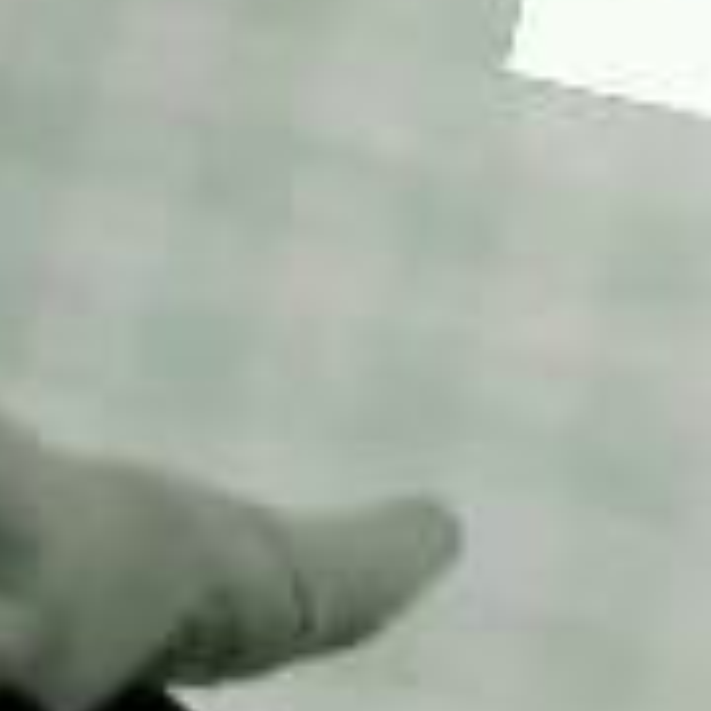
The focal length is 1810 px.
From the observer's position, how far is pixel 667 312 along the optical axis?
27.27 inches

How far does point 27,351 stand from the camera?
25.35 inches

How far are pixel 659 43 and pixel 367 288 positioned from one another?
0.523ft

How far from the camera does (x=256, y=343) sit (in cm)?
66.0

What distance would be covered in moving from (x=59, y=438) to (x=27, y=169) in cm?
10.7

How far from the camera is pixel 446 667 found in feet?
2.057

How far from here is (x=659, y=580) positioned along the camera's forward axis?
25.79 inches

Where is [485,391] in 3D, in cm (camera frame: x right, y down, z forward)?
(4.6, 1.3, 66.9)

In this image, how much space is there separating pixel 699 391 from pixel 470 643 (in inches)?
5.13

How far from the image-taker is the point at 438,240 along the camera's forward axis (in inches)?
27.04

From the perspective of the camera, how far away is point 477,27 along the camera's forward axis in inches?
28.43

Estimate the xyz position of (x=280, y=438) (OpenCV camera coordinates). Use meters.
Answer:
(-0.027, 0.030, 0.648)

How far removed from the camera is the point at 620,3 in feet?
2.422

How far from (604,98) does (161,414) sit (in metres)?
0.216

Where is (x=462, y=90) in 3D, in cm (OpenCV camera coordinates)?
(4.0, -10.2, 71.1)

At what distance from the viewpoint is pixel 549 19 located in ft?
2.394

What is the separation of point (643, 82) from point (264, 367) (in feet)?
0.630

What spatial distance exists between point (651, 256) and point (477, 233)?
6.5 centimetres
